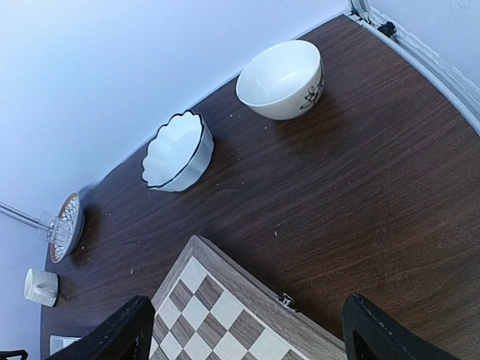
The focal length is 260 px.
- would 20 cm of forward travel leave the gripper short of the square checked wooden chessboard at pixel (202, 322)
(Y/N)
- N
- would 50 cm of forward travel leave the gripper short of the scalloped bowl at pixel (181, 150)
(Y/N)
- N
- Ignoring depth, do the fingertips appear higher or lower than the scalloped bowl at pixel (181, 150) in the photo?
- Lower
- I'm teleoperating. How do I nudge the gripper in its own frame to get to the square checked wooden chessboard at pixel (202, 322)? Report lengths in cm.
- Left 5 cm, down 15 cm, forward 10 cm
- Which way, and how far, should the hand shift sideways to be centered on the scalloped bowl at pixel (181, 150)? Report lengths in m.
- Left 0.11 m
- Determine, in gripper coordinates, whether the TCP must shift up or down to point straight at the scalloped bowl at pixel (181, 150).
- Down
